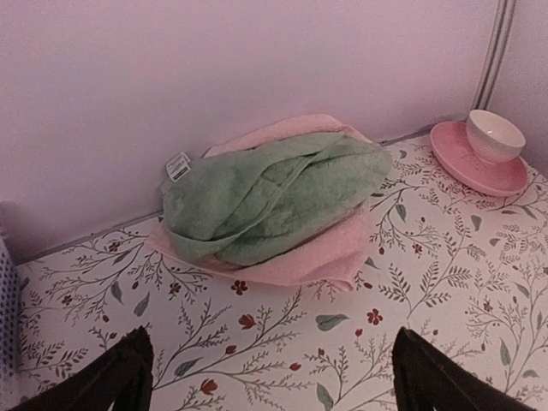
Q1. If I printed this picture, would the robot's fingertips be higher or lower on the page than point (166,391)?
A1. Higher.

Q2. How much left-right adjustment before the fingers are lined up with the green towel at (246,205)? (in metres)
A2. 0.029 metres to the left.

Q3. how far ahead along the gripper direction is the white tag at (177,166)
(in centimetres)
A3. 25.2 centimetres.

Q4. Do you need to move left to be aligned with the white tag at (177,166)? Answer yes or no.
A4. Yes.

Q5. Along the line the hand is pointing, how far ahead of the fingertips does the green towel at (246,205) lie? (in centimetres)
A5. 22.3 centimetres.

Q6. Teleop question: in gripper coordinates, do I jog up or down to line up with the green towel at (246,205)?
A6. Down.

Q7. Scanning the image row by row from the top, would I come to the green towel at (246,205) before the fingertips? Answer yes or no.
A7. Yes.

